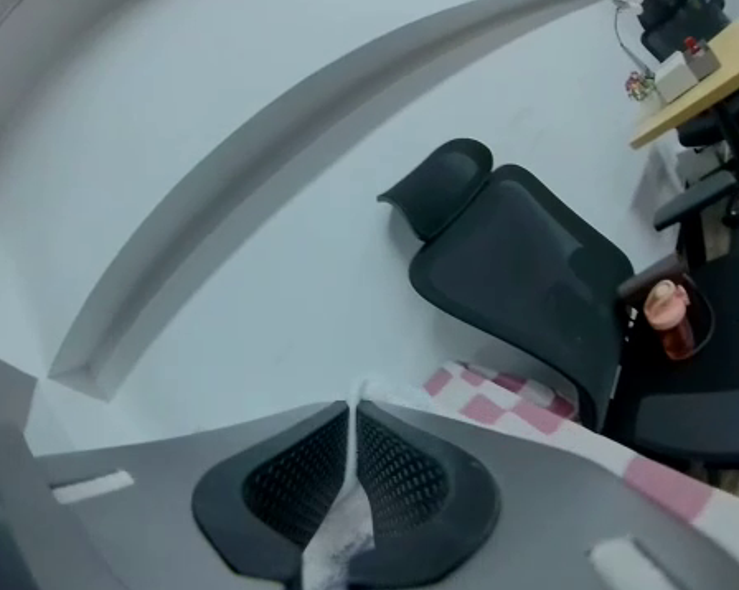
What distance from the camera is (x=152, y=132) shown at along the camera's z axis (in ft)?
1.38

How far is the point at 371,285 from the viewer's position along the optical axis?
62.9 centimetres

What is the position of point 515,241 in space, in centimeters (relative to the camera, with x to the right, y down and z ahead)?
(33.8, -12.0, 52.7)

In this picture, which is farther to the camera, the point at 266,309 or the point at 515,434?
the point at 266,309

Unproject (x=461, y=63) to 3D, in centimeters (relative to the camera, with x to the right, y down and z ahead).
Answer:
(35.8, -85.6, 69.3)

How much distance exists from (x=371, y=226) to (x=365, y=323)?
9.95 inches

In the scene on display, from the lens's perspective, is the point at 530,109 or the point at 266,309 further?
the point at 530,109

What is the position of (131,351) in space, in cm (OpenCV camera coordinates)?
(-71.3, 18.2, 55.9)

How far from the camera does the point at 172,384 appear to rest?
569 millimetres

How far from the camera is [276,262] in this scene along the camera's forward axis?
611 mm

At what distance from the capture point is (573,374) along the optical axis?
0.39 m

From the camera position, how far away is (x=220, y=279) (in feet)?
1.96

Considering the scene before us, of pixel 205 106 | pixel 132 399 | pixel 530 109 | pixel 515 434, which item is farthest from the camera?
pixel 530 109

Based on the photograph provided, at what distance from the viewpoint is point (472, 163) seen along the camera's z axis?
0.58 metres

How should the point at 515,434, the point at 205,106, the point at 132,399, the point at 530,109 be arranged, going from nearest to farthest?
the point at 515,434, the point at 205,106, the point at 132,399, the point at 530,109

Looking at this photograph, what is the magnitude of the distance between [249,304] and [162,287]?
283 mm

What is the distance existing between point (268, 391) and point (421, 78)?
1.09 m

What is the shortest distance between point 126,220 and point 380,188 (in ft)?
2.13

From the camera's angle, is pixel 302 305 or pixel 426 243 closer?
pixel 426 243

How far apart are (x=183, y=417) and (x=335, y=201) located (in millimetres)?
750

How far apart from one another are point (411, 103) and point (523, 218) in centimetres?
49.9

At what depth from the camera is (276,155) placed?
2.030ft

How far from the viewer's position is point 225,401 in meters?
0.58
